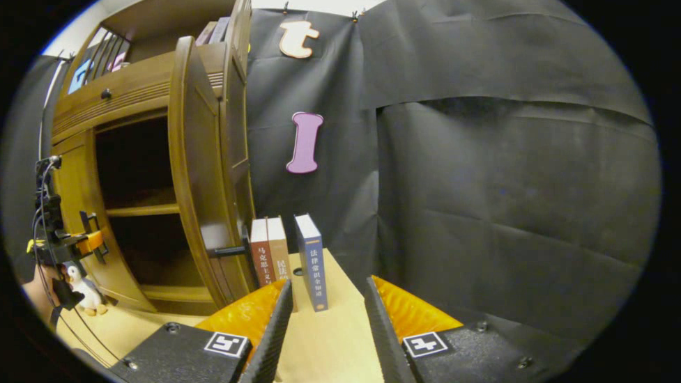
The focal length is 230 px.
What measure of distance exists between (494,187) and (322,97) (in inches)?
34.95

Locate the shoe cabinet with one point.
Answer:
(110, 105)

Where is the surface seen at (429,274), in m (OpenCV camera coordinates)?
(0.333, 0.349, 0.741)

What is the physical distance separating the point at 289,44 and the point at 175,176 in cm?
116.7

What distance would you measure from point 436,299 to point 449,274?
137 mm

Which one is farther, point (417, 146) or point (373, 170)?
point (373, 170)

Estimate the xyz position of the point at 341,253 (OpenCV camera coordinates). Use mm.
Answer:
(7, 406, 1261)

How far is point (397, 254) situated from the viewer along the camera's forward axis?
97.4 cm

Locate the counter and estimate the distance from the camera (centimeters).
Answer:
[326, 363], 37.1 centimeters

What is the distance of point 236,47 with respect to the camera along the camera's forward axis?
0.413m

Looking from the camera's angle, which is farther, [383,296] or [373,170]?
[373,170]

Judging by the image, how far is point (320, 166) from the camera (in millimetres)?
1117

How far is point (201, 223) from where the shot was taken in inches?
5.73

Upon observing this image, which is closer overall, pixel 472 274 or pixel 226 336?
pixel 226 336

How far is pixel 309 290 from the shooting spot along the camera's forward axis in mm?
585

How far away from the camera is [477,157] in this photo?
57.7cm

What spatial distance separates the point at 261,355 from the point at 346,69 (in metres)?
1.275

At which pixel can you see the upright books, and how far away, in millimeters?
(278, 250), 491 millimeters

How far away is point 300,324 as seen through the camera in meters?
0.513

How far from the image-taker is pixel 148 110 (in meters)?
0.281
